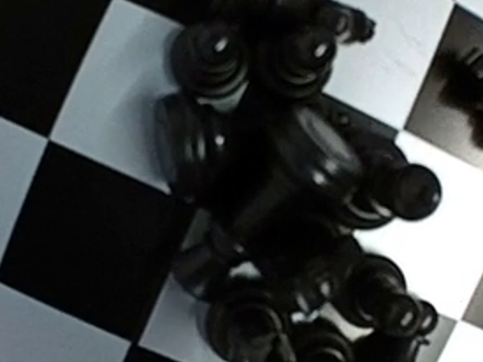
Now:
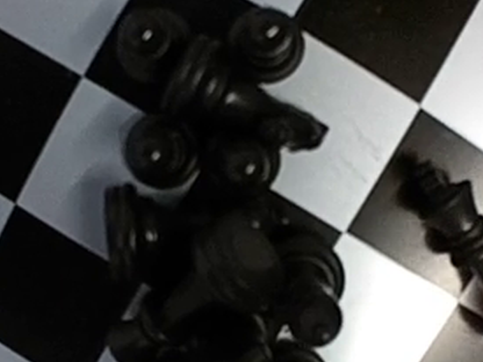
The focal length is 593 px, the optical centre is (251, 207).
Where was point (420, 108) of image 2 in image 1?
[455, 2]
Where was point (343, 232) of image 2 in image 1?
[400, 130]
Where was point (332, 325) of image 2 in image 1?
[434, 194]
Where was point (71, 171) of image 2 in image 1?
[109, 95]
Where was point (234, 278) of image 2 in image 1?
[319, 164]
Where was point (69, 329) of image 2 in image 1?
[120, 273]
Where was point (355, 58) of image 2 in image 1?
out of view
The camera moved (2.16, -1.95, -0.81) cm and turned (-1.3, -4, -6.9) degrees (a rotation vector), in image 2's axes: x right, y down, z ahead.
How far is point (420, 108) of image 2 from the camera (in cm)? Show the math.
In image 1: (455, 2)
Lens distortion: too large to triangulate
Estimated depth ≈ 12.2 cm
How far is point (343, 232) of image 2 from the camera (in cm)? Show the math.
In image 1: (400, 130)
Lens distortion: small
Corrected for the turn = (400, 130) rotated by (1.3, 4, 6.9) degrees = (455, 136)
Shift in x = 455 - 343 = 112 px
Pixels from centre = 455 - 251 = 204 px
Depth = (focal length · move right - pixels from centre · move ahead) / shift = (593 · 2.16 - 204 · (-0.81)) / 112 = (1280.88 - (-165.24)) / 112 = 1446.12 / 112 = 12.9 cm
